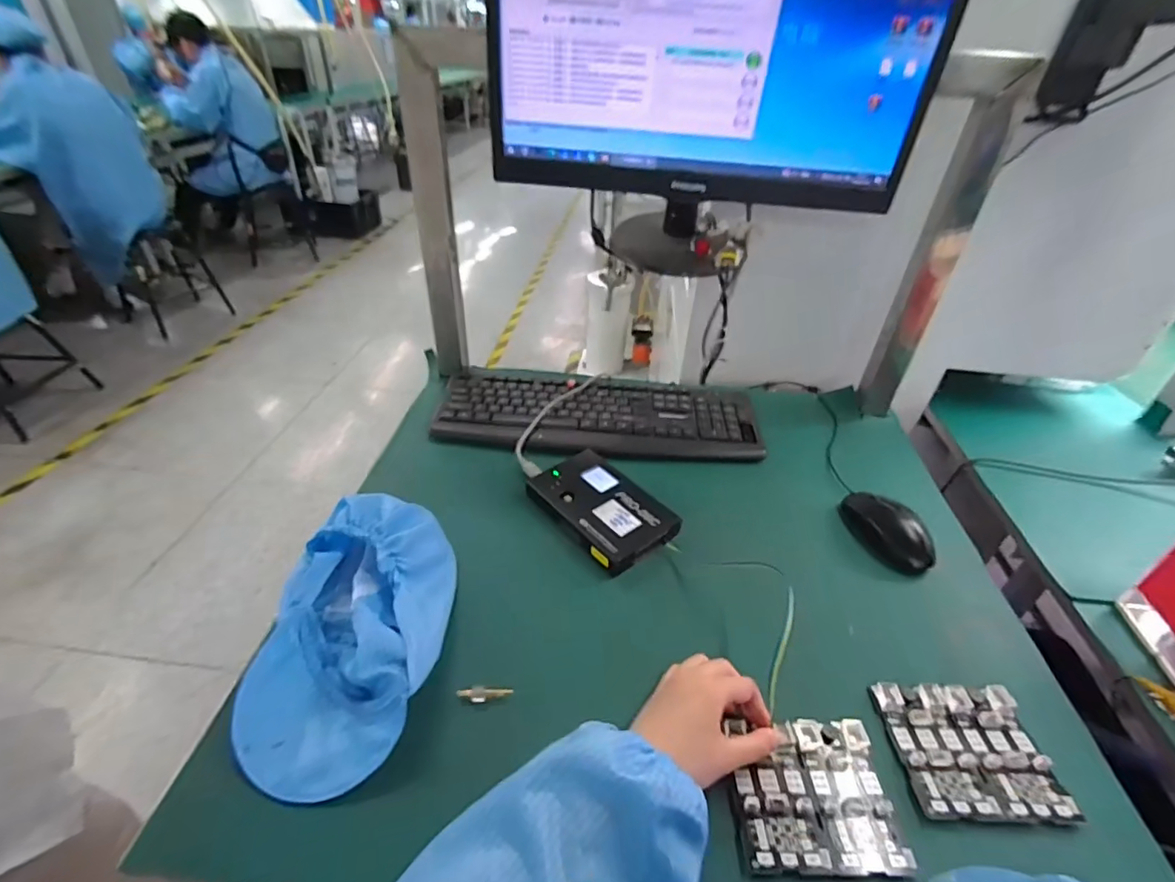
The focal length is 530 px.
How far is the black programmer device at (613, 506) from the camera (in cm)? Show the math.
Endpoints: (559, 462), (650, 552)
Real size: about 14.4 cm
Size in the image = sqrt((650 - 559)^2 + (552 - 462)^2) = 128 px
Depth = focal length * real size / size in the image = 530 * 14.4 / 128 = 59.6 cm
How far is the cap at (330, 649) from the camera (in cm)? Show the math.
Endpoints: (421, 505), (274, 798)
Real size: about 28.8 cm
Size in the image = sqrt((421 - 274)^2 + (798 - 505)^2) = 328 px
Depth = focal length * real size / size in the image = 530 * 28.8 / 328 = 46.5 cm
